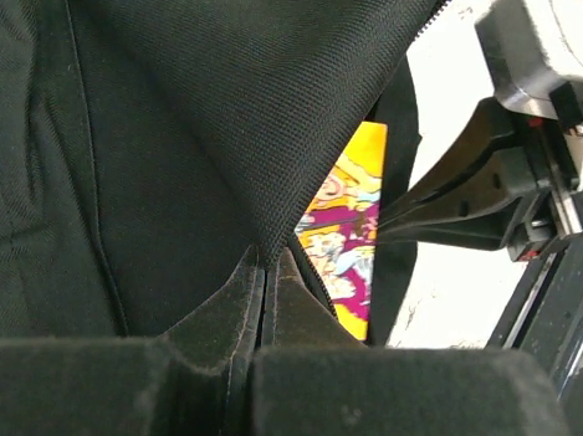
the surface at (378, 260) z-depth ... 336 millimetres.
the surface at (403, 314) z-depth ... 388 millimetres.
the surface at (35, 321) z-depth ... 218 millimetres.
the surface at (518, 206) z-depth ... 225 millimetres.
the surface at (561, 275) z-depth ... 463 millimetres.
